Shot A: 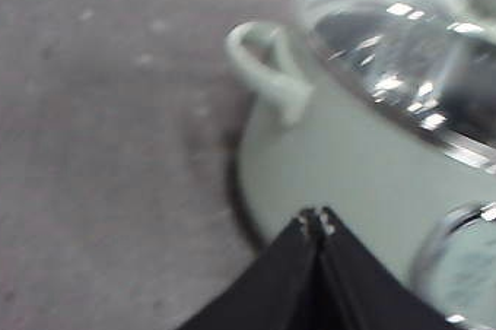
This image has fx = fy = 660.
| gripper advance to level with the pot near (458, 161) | 16 cm |
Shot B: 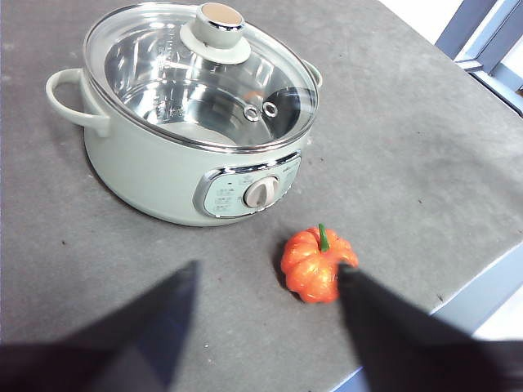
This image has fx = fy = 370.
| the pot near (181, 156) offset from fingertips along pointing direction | 20 cm |
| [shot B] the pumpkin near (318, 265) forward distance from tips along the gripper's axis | 22 cm |
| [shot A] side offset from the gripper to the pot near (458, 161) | right 7 cm |
